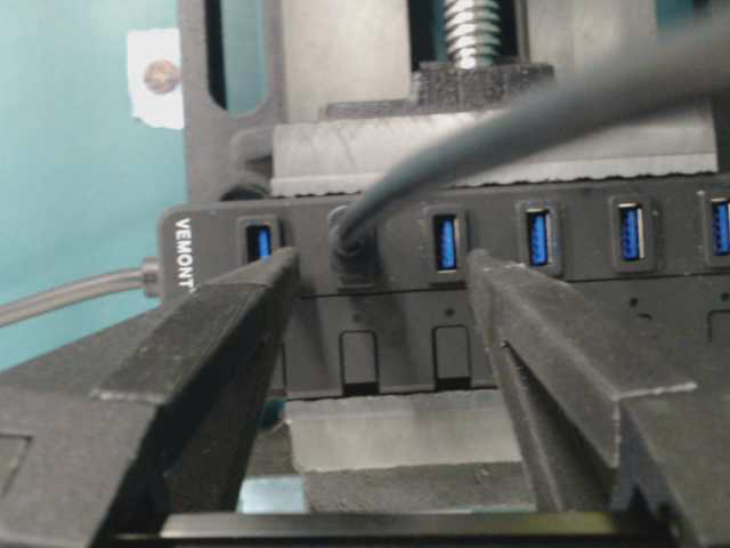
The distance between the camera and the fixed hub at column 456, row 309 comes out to 16.6 centimetres.
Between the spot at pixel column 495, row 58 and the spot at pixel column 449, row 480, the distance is 10.2 centimetres.
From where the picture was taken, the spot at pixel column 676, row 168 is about 16.7 centimetres away.
